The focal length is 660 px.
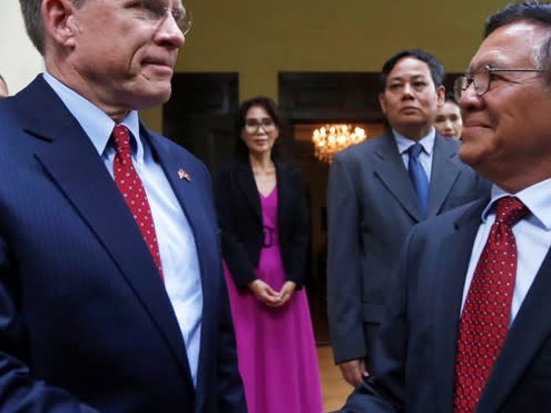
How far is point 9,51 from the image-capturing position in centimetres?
304

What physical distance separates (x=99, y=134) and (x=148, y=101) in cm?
12

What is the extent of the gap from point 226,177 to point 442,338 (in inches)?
92.6

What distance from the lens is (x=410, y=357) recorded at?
1167 mm

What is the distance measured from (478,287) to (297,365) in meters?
2.11

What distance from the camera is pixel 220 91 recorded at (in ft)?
21.4

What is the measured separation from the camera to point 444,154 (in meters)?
2.41

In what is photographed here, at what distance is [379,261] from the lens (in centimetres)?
230

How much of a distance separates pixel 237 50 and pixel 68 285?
5.88 meters

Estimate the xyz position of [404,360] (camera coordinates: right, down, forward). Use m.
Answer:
(0.25, 0.29, 1.25)

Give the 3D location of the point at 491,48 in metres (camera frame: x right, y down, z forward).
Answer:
(0.38, -0.28, 1.15)

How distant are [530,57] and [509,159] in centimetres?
17

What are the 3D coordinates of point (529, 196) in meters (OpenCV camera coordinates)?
(0.43, -0.02, 1.11)

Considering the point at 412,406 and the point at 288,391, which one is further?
the point at 288,391

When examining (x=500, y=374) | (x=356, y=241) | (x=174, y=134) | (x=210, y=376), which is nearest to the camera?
(x=500, y=374)

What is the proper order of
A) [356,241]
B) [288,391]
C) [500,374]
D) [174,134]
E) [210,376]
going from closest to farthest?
[500,374], [210,376], [356,241], [288,391], [174,134]

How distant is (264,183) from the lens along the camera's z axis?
11.1 feet

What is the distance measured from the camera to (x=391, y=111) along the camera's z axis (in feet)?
8.06

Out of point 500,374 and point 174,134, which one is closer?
point 500,374

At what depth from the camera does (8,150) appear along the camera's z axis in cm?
99

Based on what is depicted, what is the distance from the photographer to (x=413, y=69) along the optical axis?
95.3 inches

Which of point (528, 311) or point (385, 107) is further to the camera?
point (385, 107)

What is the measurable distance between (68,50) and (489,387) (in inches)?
34.5
